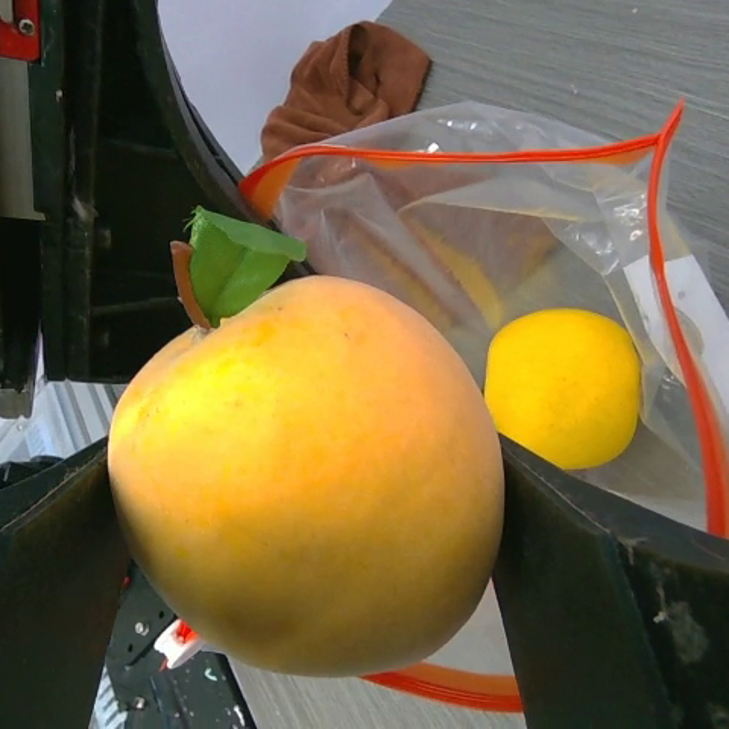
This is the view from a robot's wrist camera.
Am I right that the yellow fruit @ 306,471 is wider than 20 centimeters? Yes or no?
No
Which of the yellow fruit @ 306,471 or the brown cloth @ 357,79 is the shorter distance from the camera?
Closer: the yellow fruit
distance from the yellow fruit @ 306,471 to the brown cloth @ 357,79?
They're about 55.0 centimeters apart.
